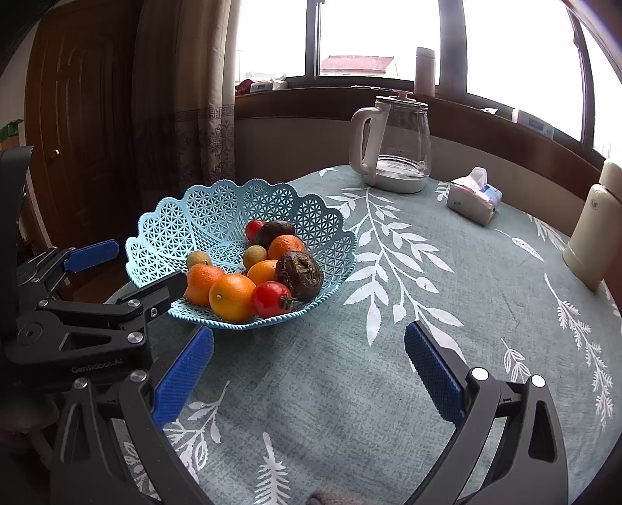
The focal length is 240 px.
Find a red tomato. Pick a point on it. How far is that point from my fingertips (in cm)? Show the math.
Where the fingertips would meet: at (310, 322), depth ≈ 12.9 cm
Red tomato: at (271, 298), depth ≈ 15.5 cm
Forward = object depth − fingertip depth = 15.5 − 12.9 = 2.6 cm
Right of the fingertips ≈ -2.6 cm
Down from the fingertips ≈ -0.9 cm
Distance = √(forward² + right² + down²) = √(2.6² + (-2.6)² + (-0.9)²) = 3.8 cm
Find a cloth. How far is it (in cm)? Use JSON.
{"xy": [316, 400], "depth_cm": 14.2}
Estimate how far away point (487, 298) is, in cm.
21.3
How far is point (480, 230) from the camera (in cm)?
32.3
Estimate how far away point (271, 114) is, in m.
0.80
